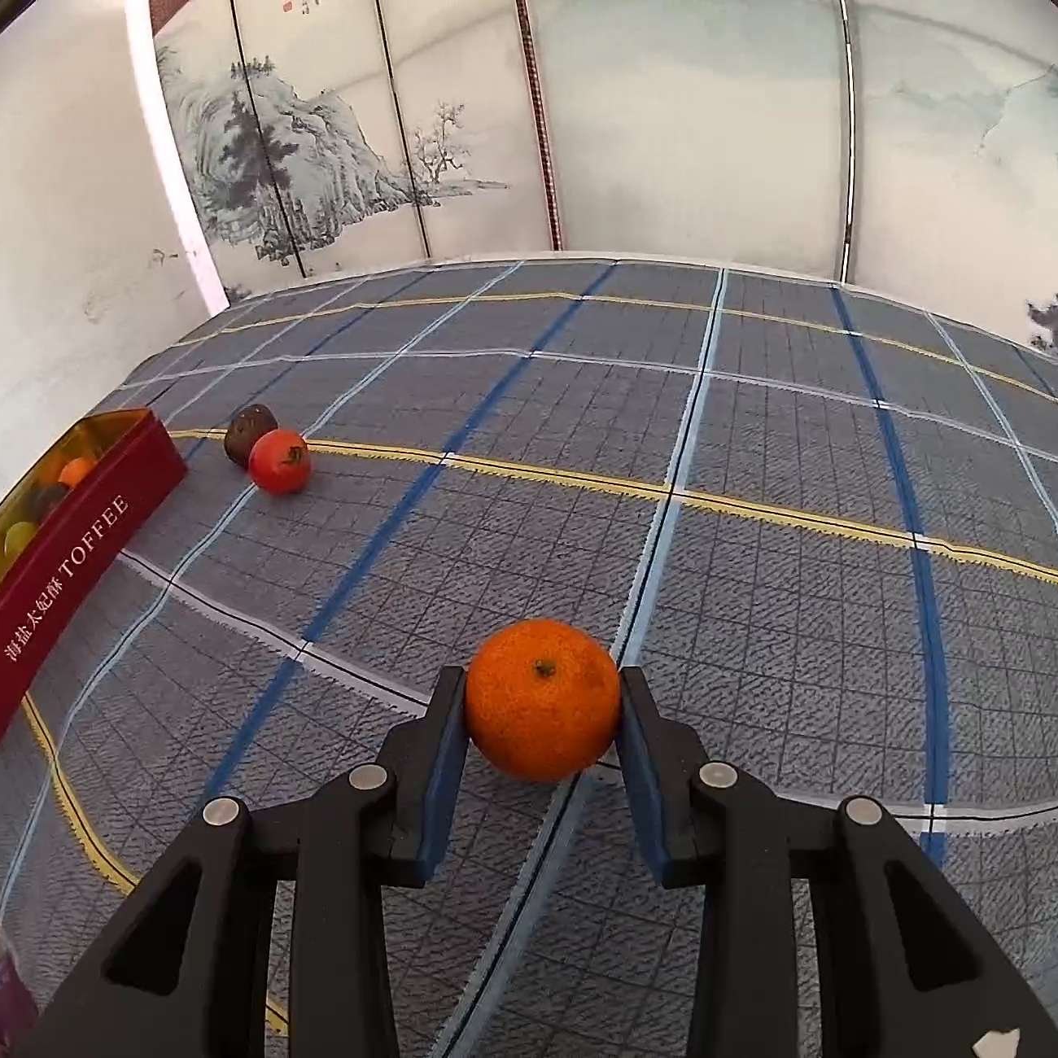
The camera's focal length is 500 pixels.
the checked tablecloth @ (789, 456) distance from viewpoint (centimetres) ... 20.0
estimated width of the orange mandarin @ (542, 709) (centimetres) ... 3.3
